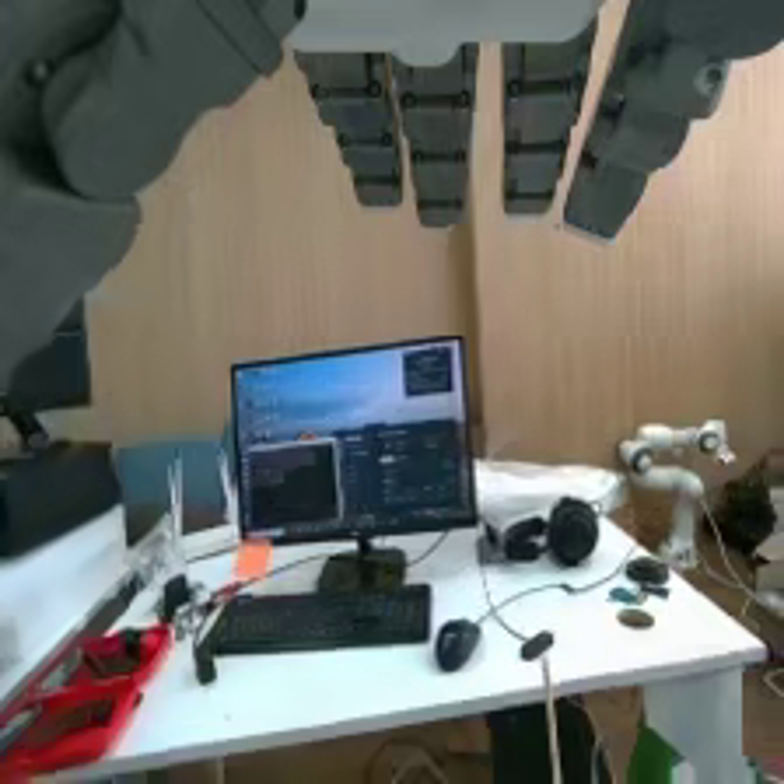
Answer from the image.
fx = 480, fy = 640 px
Prompt: What is the longest measurement of the monitor?
Response: 53.1 cm

Prompt: Find the depth of the monitor.
Response: 108.7 cm

